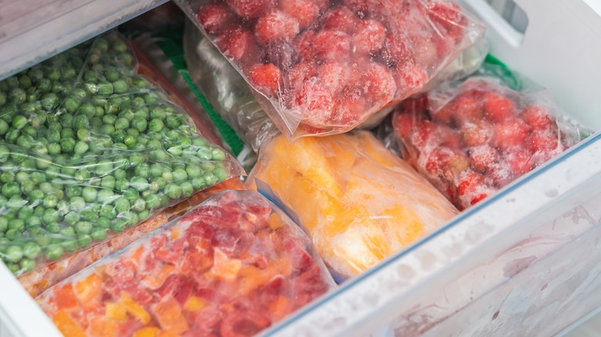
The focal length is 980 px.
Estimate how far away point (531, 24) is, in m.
0.659
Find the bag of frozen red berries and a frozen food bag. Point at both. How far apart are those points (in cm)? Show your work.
Bag of frozen red berries: at (481, 133), depth ≈ 63.0 cm
Frozen food bag: at (351, 197), depth ≈ 59.6 cm
Offset across the image ≈ 9.4 cm
Depth offset = 63.0 - 59.6 = 3.4 cm
Straight-line distance = sqrt(offset across the image^2 + depth offset^2) = sqrt(9.4^2 + 3.4^2) = 10.0 cm
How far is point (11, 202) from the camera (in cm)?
54.0
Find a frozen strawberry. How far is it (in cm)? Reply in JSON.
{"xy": [377, 85], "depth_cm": 59.8}
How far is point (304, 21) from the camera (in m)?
0.606
